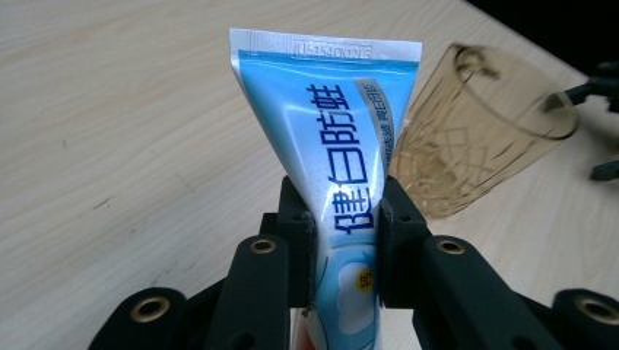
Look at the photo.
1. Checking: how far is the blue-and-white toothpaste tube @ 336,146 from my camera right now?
85 millimeters
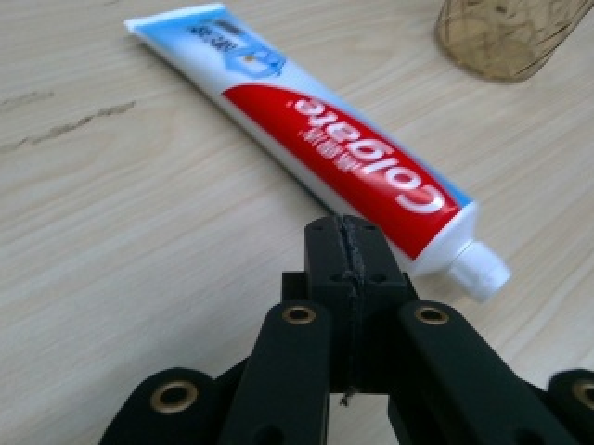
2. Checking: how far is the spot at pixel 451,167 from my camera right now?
200 millimeters
